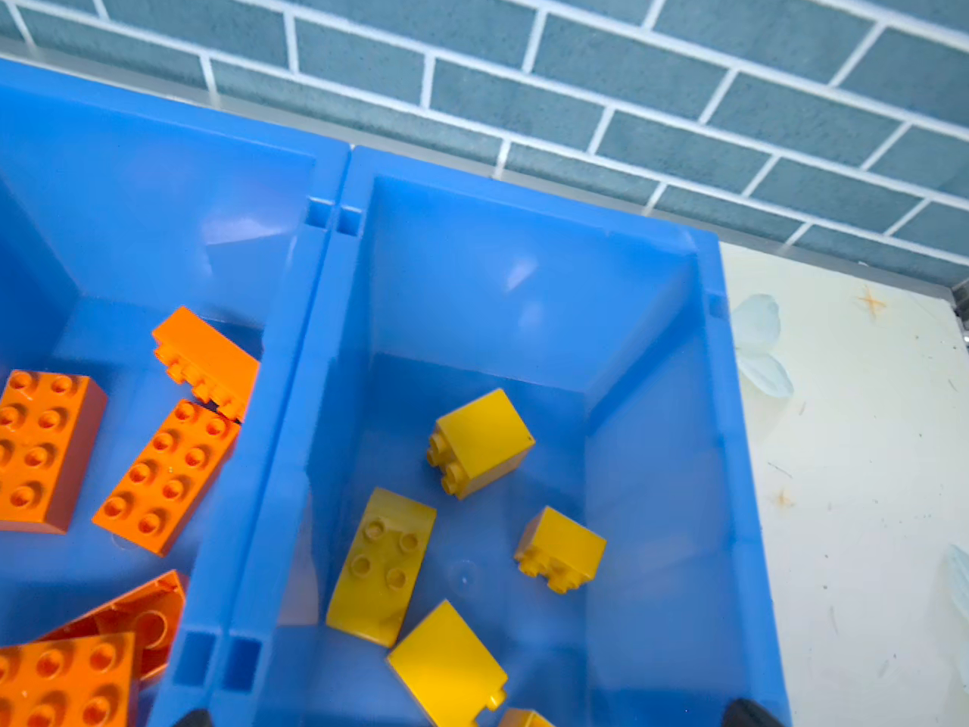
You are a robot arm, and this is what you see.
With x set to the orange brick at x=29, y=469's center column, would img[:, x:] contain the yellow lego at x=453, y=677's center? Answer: yes
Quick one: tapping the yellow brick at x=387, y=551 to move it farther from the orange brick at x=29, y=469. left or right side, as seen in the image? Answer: left
